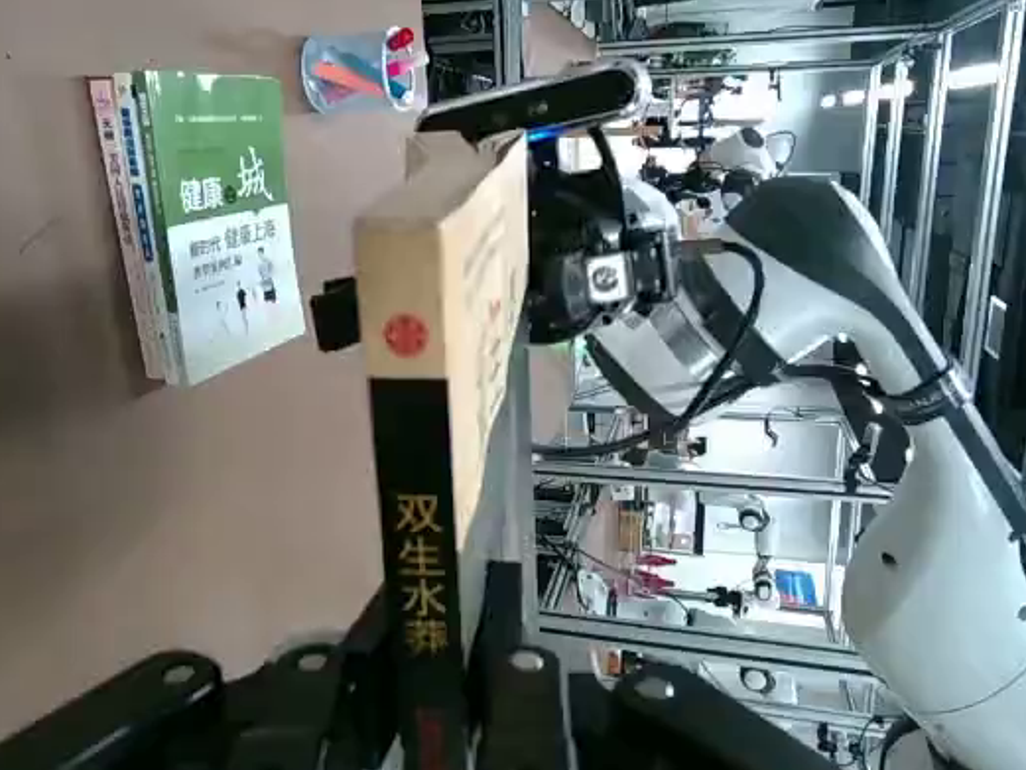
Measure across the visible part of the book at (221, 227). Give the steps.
Physical size ≈ 23.4 cm
Opposite edges: (206, 74), (236, 362)
Size in pixels = sqrt((236 - 206)^2 + (362 - 74)^2) = 290 px
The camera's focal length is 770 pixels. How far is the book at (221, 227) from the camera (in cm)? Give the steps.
Depth = focal length * physical size / size in pixels = 770 * 23.4 / 290 = 62.1 cm
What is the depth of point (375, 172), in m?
1.009
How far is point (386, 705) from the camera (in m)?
0.117
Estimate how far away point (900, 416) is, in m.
0.465
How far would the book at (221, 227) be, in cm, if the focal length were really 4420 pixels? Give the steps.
Depth = focal length * physical size / size in pixels = 4420 * 23.4 / 290 = 356.6 cm
